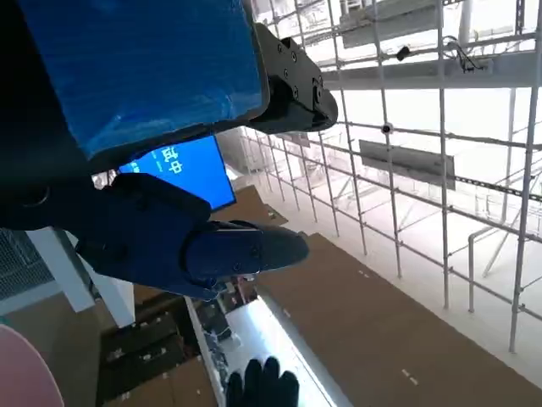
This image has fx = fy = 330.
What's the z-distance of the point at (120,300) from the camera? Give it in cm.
97.0
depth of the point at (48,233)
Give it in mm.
877
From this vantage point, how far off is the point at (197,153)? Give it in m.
1.189
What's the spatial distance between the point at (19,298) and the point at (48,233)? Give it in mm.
499
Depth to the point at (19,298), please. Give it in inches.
46.3
